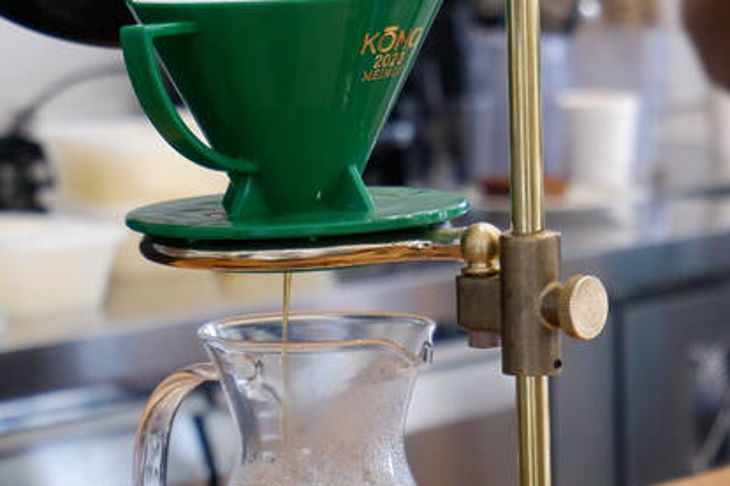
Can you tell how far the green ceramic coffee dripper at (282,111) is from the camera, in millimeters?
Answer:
865 mm
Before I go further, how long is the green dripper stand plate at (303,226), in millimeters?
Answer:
108 mm
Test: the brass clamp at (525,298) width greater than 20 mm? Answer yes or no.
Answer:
yes
